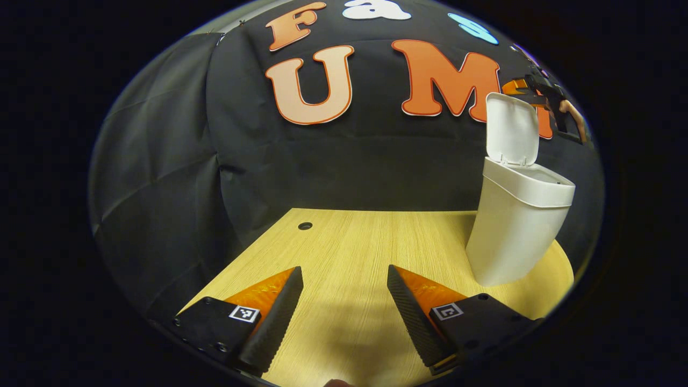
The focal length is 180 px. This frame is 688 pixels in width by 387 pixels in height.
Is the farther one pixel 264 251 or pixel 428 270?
pixel 264 251

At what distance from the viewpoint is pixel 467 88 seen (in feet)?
0.967

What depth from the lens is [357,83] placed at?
1.208 feet

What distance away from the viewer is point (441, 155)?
1.469ft

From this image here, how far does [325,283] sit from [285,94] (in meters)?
0.588

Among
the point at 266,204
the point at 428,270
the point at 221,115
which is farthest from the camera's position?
the point at 266,204

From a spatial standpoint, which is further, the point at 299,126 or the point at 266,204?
the point at 266,204

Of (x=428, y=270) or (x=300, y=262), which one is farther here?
(x=300, y=262)

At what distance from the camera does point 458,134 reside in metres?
0.392

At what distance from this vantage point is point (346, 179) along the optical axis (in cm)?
56.3

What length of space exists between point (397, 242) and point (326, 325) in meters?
0.323

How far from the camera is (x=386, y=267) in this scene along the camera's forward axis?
38.1 cm

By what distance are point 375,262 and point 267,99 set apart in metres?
0.628

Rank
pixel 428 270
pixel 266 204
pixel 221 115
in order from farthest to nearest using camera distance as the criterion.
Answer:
pixel 266 204 → pixel 221 115 → pixel 428 270

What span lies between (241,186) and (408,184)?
23.31 inches

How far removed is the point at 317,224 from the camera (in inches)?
23.47

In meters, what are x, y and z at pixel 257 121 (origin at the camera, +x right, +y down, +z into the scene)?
(-0.283, -0.281, 0.463)

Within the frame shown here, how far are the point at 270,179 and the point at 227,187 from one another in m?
0.168

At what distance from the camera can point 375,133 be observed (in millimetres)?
453

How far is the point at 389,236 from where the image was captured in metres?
0.495

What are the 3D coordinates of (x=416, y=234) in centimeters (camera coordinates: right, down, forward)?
(22.6, 13.3, 48.9)

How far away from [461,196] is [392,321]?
50.2 cm

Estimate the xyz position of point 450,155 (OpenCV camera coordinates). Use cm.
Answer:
(32.5, -14.3, 43.9)
